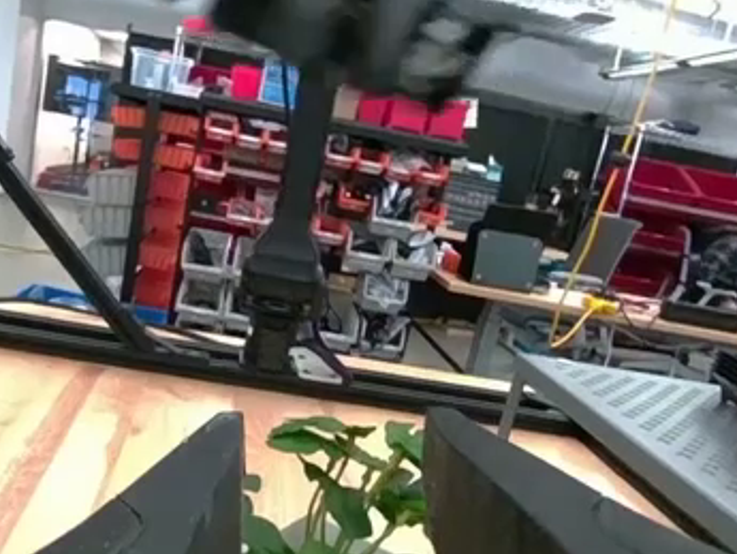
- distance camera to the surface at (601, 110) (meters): 4.6
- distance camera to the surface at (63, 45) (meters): 4.2
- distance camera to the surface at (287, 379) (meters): 0.7
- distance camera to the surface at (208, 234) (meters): 2.4
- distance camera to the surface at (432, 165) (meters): 2.3
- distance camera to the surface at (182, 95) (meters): 2.4
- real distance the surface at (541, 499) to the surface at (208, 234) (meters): 2.4
